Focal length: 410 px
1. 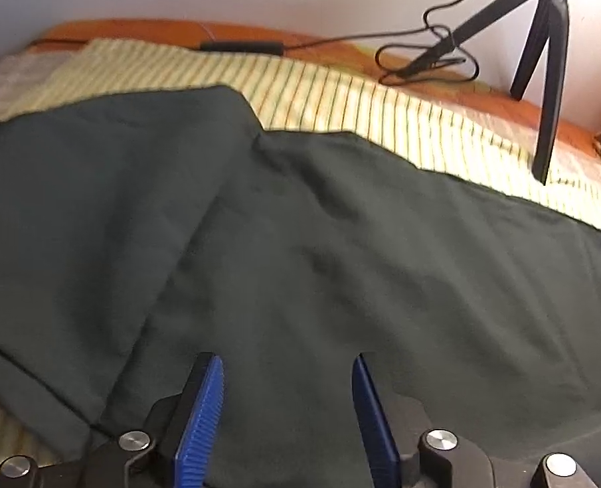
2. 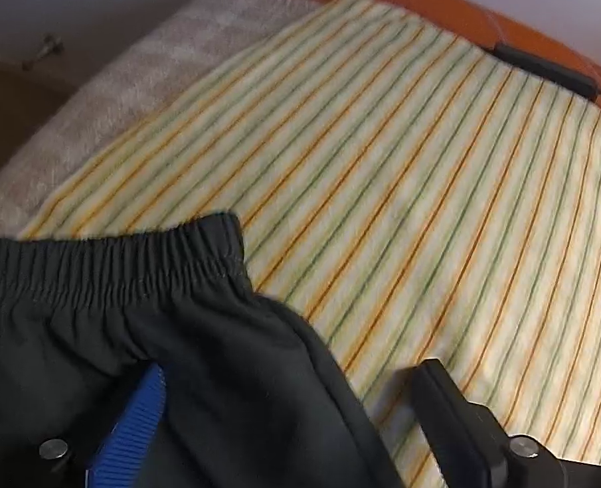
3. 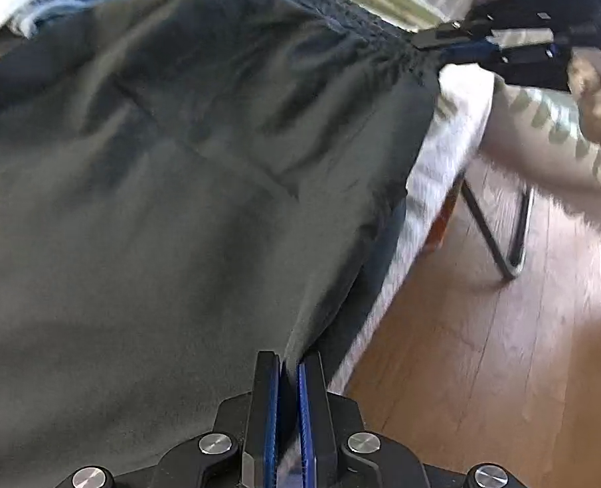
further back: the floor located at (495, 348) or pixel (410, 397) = the floor located at (495, 348)
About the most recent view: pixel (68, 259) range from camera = 15.2 cm
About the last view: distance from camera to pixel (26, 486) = 10.2 cm
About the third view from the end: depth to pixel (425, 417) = 8.2 cm
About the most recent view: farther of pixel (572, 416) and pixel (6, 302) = pixel (572, 416)
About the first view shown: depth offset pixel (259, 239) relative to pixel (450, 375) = 2.7 cm
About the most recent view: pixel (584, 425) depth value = 78.5 cm
